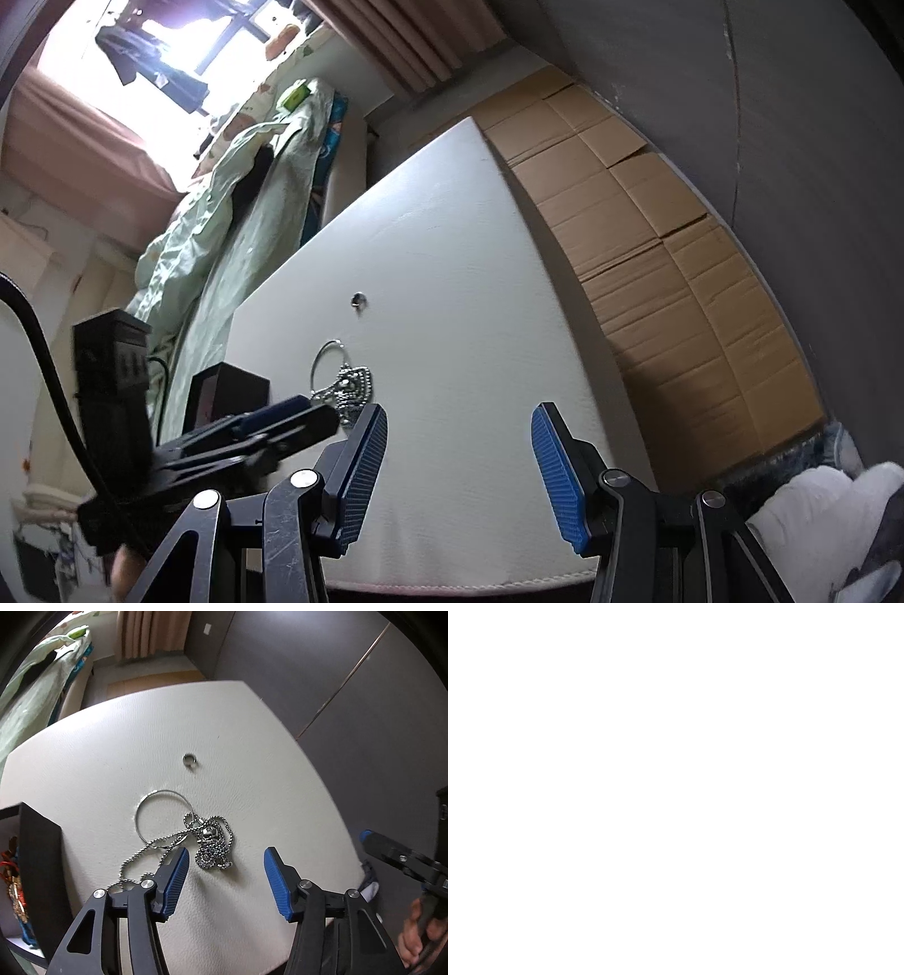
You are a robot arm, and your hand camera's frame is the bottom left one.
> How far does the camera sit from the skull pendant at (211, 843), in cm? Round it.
13 centimetres
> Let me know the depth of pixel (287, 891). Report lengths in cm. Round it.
7 centimetres
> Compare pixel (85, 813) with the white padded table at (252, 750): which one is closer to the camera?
pixel (85, 813)
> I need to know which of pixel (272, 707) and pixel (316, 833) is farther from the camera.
pixel (272, 707)
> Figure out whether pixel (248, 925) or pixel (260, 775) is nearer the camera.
pixel (248, 925)
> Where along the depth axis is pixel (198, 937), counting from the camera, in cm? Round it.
10 centimetres
